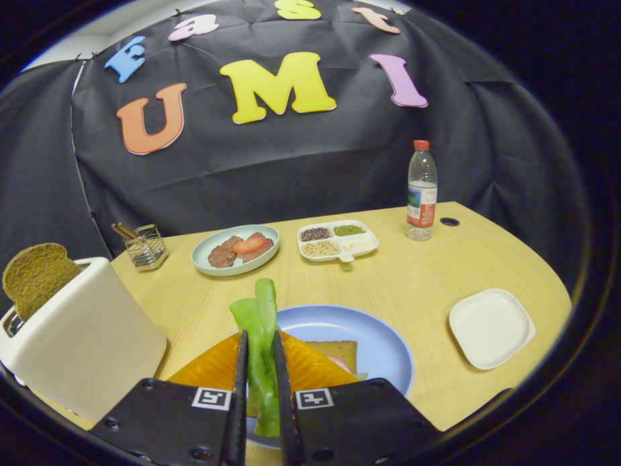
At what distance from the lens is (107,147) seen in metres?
0.505

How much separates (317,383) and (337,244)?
375 millimetres

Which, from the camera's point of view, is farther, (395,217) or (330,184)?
(330,184)

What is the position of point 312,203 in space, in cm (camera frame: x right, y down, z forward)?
(0.9, -11.8, 75.9)

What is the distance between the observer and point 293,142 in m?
0.666

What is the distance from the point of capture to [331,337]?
0.721 feet

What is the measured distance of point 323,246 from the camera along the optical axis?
1.448 ft

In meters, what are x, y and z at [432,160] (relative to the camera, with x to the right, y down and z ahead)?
(0.258, -0.167, 0.367)

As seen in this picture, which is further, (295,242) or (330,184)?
(330,184)

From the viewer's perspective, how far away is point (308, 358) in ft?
0.326

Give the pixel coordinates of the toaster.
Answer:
(84, 341)

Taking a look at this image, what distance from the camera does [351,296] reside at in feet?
0.992

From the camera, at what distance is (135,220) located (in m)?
0.677

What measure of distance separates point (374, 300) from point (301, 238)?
255 mm

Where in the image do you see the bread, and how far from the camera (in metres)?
(338, 351), 0.180 metres

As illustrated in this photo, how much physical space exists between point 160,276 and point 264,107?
67.3cm

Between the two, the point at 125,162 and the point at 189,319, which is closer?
the point at 189,319

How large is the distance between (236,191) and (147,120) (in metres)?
0.512

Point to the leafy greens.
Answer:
(259, 328)

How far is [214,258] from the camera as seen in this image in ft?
1.403

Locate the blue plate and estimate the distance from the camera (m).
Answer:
[370,328], 0.218 m
